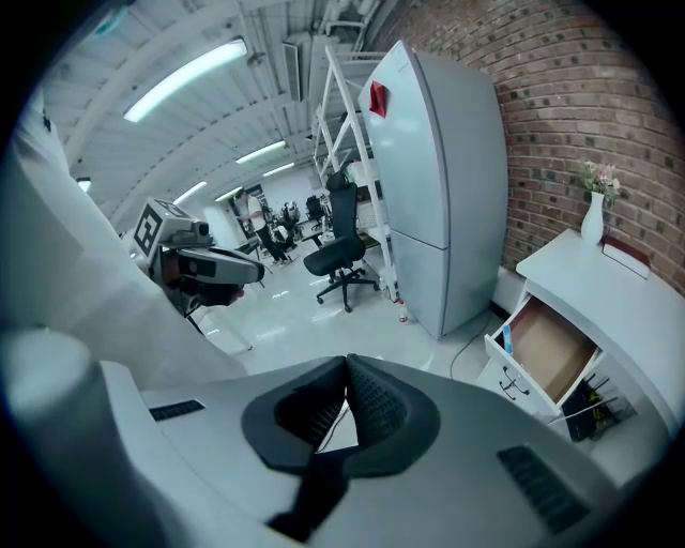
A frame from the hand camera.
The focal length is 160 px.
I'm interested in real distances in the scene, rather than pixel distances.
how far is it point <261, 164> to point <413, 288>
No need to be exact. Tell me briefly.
Point <261, 164> and point <413, 288> are 644 centimeters apart.

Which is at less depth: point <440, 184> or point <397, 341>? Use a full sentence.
Of point <440, 184> and point <397, 341>, nearest the camera position is point <440, 184>.

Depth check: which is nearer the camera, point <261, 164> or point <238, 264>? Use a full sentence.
Of point <261, 164> and point <238, 264>, the one in front from the camera's view is point <238, 264>.

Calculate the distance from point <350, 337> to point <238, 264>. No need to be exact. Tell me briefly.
Point <350, 337> and point <238, 264> sit about 130 centimeters from each other.

